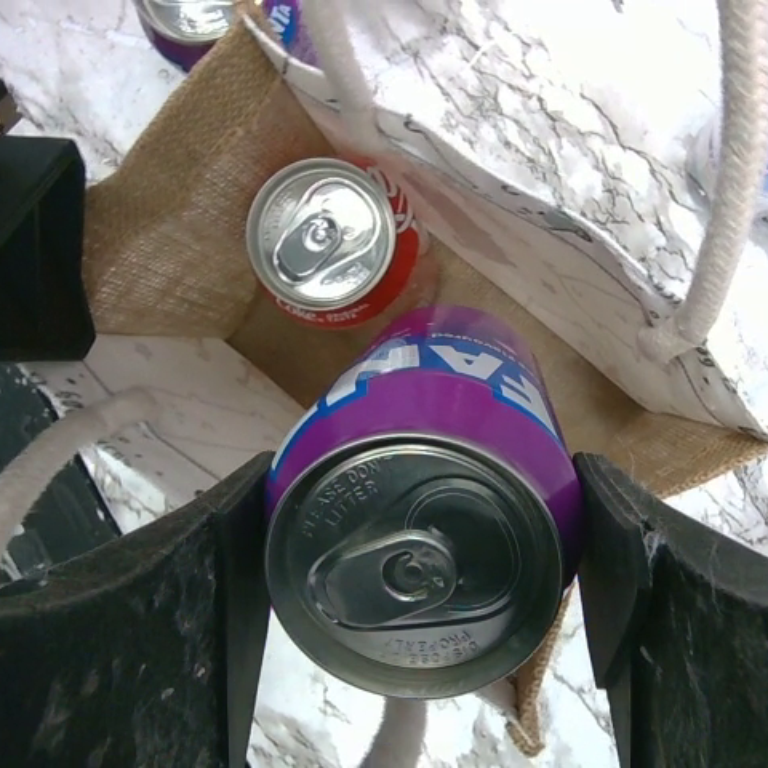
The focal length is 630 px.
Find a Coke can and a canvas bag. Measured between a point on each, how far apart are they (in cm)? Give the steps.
Coke can: at (336, 244), depth ≈ 22.3 cm
Canvas bag: at (165, 264), depth ≈ 22.5 cm
Difference across the image ≈ 6.2 cm
Depth difference = 22.5 − 22.3 = 0.2 cm
Total distance = √(difference across the image² + depth difference²) = √(6.2² + 0.2²) = 6.2 cm
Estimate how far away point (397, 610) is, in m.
0.11
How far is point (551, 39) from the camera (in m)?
0.33
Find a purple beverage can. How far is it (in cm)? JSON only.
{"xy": [426, 532], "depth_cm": 10.6}
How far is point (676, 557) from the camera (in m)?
0.08
